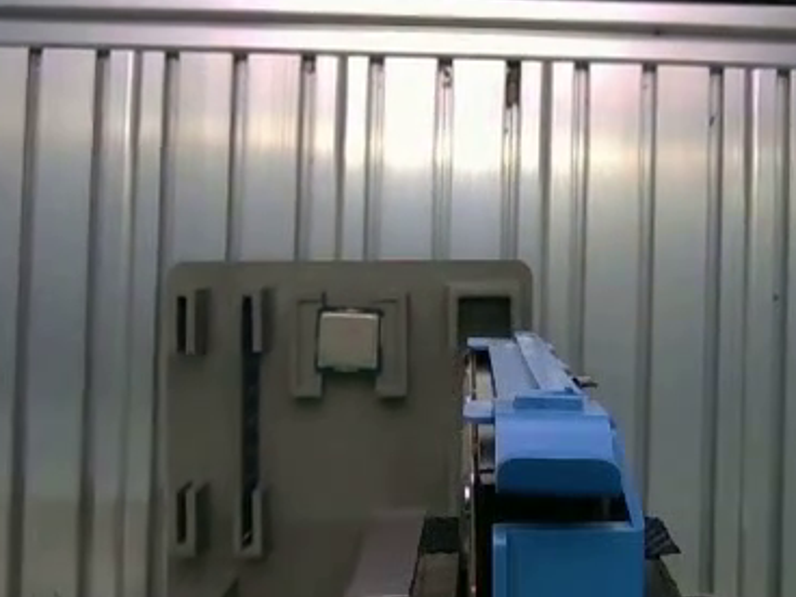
Question: If the blue carrier slides left in the image, does the sideways gap between it and the small square chip at column 349, row 342 get smaller?
Answer: yes

Question: If you scanned the image starting at its left edge, which would you reach last, the small square chip at column 349, row 342 or the blue carrier?
Answer: the blue carrier

Question: Suppose both were swapped for identical balls at the same spots. Which ball would appear larger, the blue carrier or the small square chip at column 349, row 342?
Answer: the blue carrier

